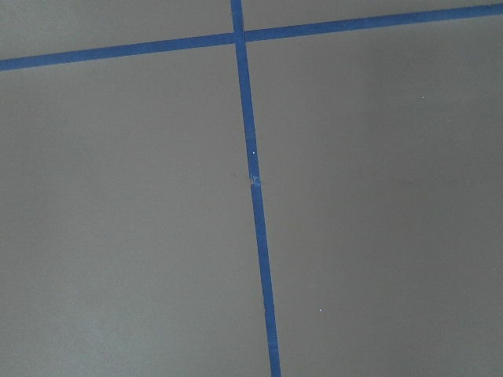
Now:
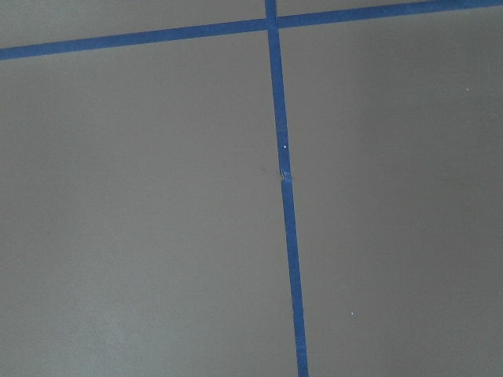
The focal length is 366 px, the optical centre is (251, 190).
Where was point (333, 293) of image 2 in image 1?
[302, 291]
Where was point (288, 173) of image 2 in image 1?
[257, 177]
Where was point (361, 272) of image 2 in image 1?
[328, 271]
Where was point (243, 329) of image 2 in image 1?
[217, 327]
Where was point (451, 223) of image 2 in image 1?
[411, 223]
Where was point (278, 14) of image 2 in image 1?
[245, 28]
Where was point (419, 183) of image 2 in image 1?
[380, 185]
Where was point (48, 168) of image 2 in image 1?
[28, 175]
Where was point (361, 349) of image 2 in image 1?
[329, 345]
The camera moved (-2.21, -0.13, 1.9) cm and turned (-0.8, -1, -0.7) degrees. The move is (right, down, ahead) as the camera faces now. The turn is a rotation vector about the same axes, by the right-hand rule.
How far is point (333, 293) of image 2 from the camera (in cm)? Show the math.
Same point in image 1: (302, 291)
Lens distortion: small
Without the rotation = (302, 291) rotated by (0.8, 1, 0.7) degrees = (307, 286)
Parallax in x = 307 - 333 = -26 px
Pixels from centre = 307 - 251 = 56 px
Depth = (focal length * move right - pixels from centre * move ahead) / parallax = (366 * (-2.21) - 56 * 1.9) / (-26) = (-808.86 - 106.4) / (-26) = -915.26 / (-26) = 35.2 cm
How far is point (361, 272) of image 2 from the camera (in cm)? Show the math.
Same point in image 1: (328, 271)
Lens distortion: small
Without the rotation = (328, 271) rotated by (0.8, 1, 0.7) degrees = (333, 267)
Parallax in x = 333 - 361 = -28 px
Pixels from centre = 333 - 251 = 82 px
Depth = (focal length * move right - pixels from centre * move ahead) / parallax = (366 * (-2.21) - 82 * 1.9) / (-28) = (-808.86 - 155.8) / (-28) = -964.66 / (-28) = 34.5 cm
